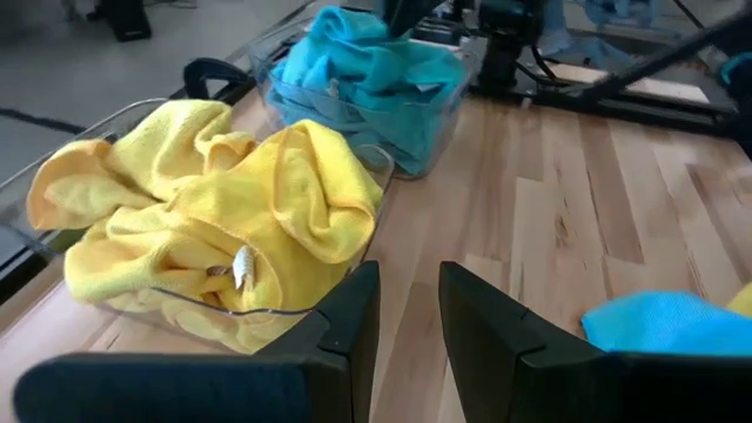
Horizontally, the leftover teal cloth at column 658, row 323 is offset from the gripper to the right.
Moving straight along its axis, the tool tip reaches the level of the leftover teal cloth at column 658, row 323 after 0.162 metres.
In the gripper's frame, the leftover teal cloth at column 658, row 323 sits relative to its pointing line, up or down, at 0.131 metres down.
